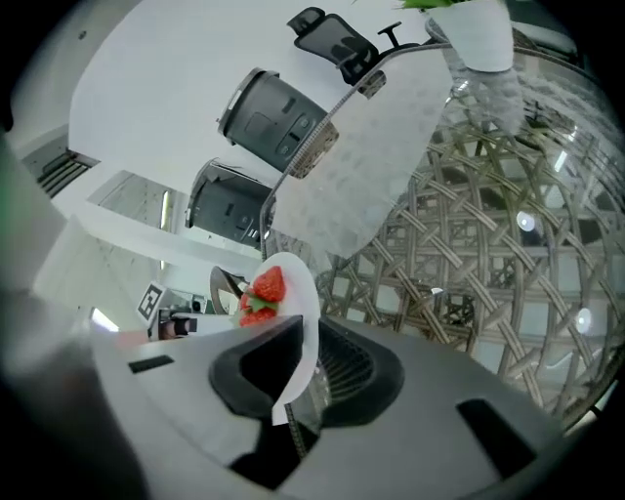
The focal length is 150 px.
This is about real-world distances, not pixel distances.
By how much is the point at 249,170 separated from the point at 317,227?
1649mm

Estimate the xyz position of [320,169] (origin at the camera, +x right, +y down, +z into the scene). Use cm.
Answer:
(1.7, -15.6, 27.2)

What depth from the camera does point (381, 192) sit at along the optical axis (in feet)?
0.522

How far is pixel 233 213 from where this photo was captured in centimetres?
114.9

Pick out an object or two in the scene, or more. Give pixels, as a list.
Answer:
- plate [305,310]
- table [487,225]

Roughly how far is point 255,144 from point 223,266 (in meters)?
1.199

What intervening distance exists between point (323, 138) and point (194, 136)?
1747mm

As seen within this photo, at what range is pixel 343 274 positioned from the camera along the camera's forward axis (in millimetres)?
168

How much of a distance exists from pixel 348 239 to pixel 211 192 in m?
1.252

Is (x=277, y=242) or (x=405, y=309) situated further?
(x=277, y=242)

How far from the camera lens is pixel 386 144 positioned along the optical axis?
0.168 meters

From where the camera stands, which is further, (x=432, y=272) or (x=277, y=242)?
(x=277, y=242)

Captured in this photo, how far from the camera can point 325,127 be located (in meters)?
0.308

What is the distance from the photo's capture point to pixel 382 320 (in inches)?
4.71

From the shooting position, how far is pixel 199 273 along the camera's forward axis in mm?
1357

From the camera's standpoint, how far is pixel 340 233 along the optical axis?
0.623 feet

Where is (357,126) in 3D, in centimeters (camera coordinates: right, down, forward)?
(8.4, -22.6, 22.2)

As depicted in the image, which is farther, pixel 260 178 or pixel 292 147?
pixel 260 178
